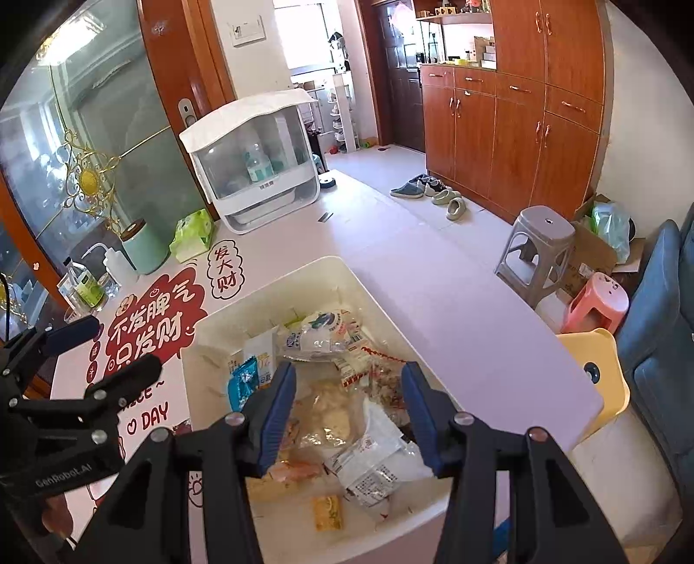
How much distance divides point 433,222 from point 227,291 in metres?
1.55

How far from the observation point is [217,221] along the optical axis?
682mm

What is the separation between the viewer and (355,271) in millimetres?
447

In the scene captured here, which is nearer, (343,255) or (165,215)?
(343,255)

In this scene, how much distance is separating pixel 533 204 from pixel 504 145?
1.371 ft

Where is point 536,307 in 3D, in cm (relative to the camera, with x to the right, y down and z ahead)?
(99.3, 4.7, 114.0)

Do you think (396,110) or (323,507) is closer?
(323,507)

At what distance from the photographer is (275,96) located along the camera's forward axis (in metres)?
0.43

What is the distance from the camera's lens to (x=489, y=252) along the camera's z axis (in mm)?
1420

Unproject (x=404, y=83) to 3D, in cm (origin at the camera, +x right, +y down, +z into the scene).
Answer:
(61.0, -231.9, 211.9)

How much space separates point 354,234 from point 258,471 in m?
0.49

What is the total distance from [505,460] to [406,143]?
131.37 inches

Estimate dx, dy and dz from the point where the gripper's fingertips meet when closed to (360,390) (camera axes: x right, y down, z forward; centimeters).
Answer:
(1.3, 7.2, 17.2)

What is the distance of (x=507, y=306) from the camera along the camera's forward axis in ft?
1.14

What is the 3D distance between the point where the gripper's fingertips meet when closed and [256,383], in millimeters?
149

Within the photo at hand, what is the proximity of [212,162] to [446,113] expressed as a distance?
179.3cm

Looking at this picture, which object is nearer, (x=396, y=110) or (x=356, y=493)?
(x=356, y=493)

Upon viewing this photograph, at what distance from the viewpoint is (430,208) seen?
5.882ft

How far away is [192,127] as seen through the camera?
1.296 feet

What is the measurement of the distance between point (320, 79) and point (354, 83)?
15.81 inches

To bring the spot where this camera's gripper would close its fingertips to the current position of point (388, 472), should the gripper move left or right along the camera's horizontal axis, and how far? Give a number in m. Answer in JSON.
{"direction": "right", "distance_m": 0.034}

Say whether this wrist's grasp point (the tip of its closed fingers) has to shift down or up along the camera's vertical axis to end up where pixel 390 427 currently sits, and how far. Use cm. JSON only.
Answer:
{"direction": "down", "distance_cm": 8.3}

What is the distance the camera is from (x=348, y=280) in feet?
1.13

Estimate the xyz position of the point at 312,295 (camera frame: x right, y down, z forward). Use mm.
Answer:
(-49, -5, 373)

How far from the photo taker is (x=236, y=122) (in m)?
0.41

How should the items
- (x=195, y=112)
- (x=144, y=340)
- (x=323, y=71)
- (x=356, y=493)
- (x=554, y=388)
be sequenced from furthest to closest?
(x=323, y=71), (x=195, y=112), (x=144, y=340), (x=554, y=388), (x=356, y=493)

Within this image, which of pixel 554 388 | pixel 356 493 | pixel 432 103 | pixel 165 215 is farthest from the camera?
pixel 432 103
